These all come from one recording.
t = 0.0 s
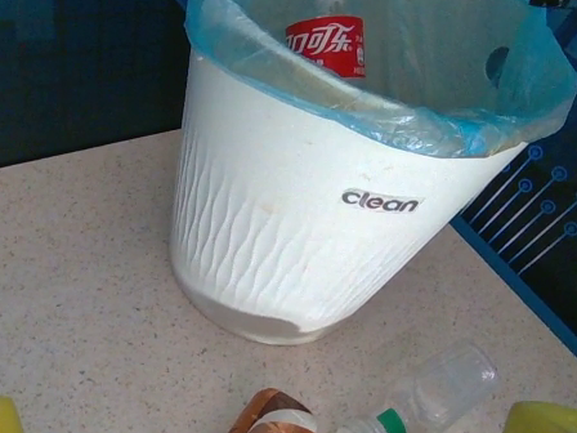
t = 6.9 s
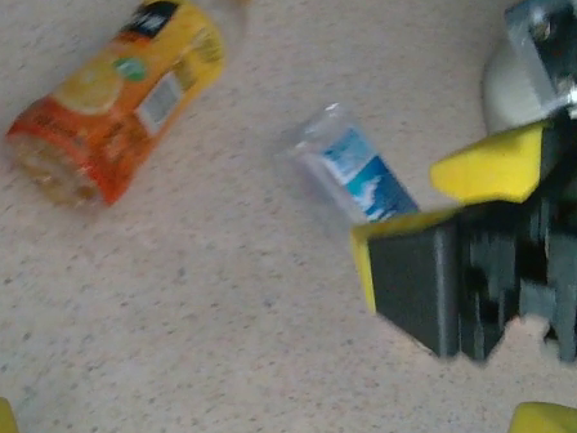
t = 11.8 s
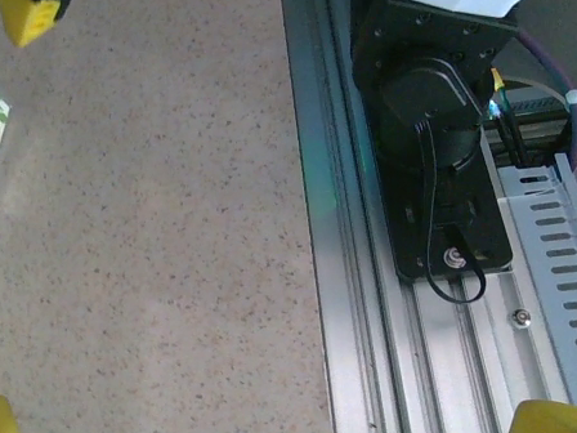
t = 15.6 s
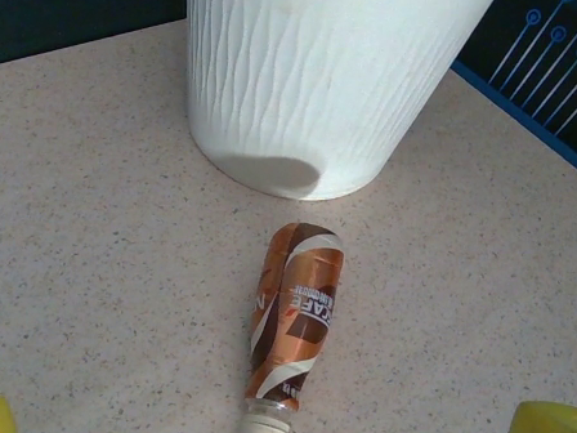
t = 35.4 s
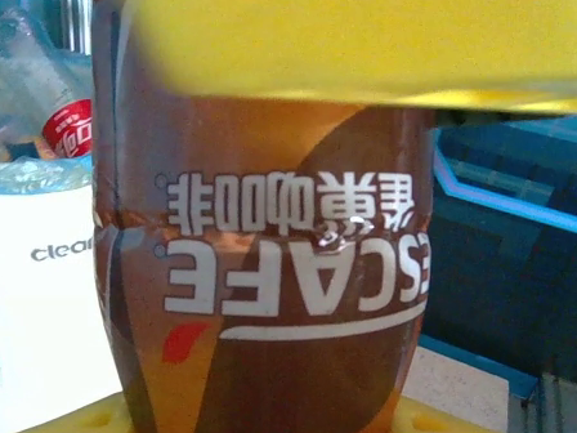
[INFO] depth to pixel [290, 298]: 61 mm.
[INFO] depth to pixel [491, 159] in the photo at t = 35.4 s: 586 mm.
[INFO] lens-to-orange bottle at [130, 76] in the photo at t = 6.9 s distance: 258 mm.
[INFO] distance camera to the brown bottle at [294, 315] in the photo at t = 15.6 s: 345 mm.
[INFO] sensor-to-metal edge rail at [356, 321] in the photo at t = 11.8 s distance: 316 mm.
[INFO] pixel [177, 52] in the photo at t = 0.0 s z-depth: 562 mm.
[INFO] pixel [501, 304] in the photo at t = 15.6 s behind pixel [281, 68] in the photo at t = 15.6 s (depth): 98 mm.
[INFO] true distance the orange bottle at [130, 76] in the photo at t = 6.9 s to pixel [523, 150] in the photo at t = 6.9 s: 198 mm.
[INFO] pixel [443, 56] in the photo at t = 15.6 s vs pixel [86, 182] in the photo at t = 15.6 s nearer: Pixel [443, 56] in the photo at t = 15.6 s.
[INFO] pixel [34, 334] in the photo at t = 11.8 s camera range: 329 mm.
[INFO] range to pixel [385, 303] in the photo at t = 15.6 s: 434 mm.
